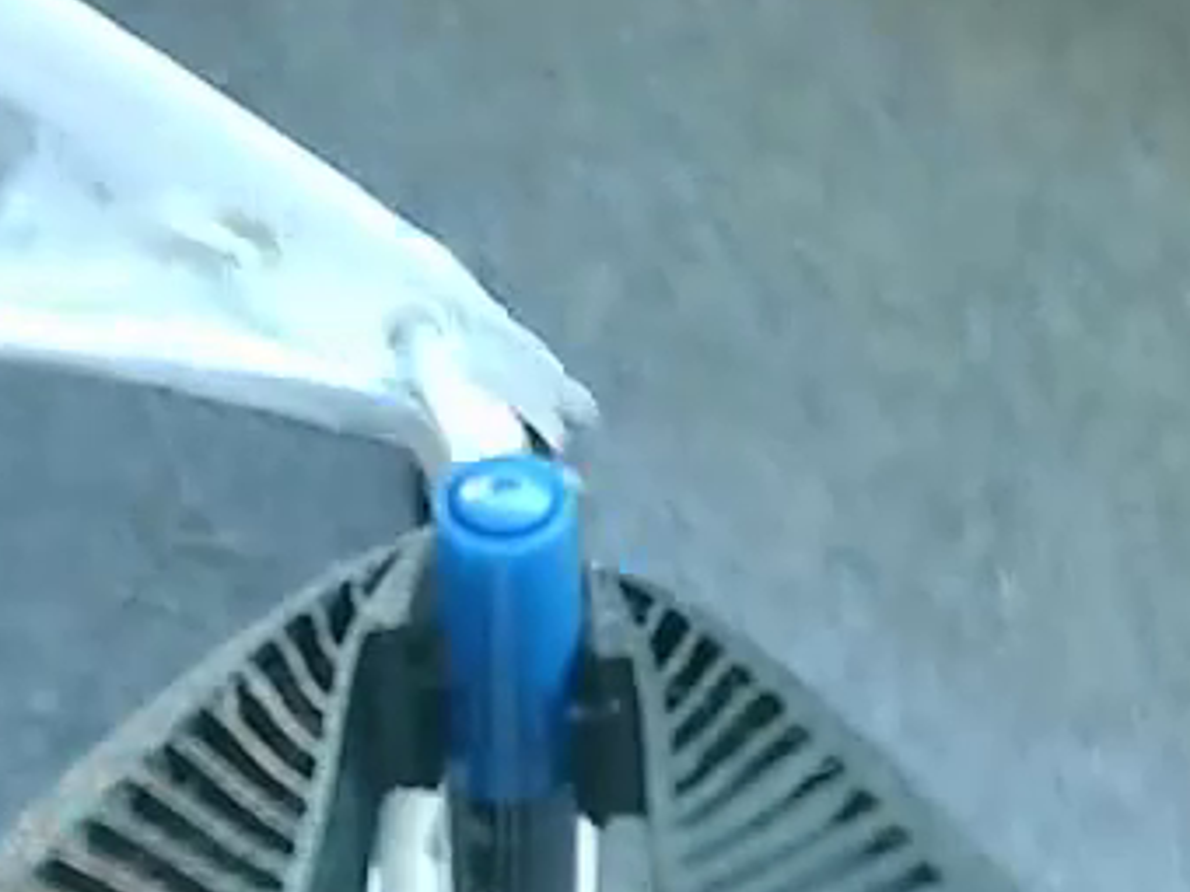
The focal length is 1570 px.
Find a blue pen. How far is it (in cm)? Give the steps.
Position in the image: (502, 613)
Endpoints: (511, 456), (511, 799)
Size in pixels = 799 − 456 = 343 px
Physical size ≈ 2.7 cm
Distance from the camera = focal length × physical size ÷ size in pixels = 1570 × 2.7 ÷ 343 = 12.4 cm
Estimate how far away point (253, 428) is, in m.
0.35
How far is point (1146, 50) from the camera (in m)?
0.41
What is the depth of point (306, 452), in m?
0.35
